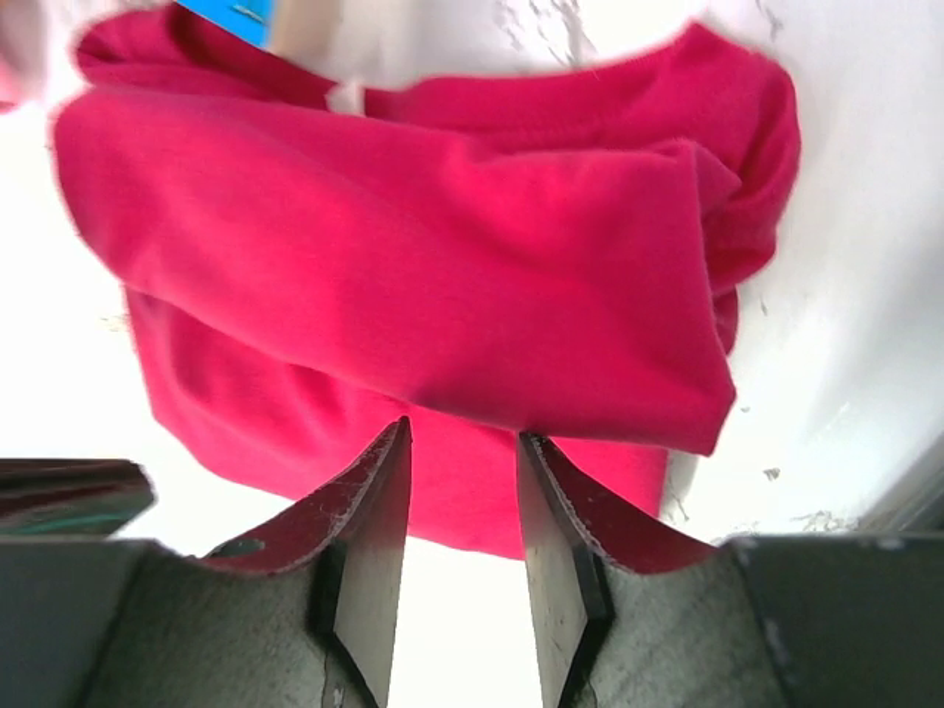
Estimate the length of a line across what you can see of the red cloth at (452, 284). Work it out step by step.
Actual size ≈ 18.4 cm
Endpoints: (115, 273), (735, 294)
Size in pixels = √((735 - 115)² + (294 - 273)²) = 620 px
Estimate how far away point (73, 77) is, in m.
0.214
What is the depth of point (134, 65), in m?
0.184
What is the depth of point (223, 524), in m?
0.304
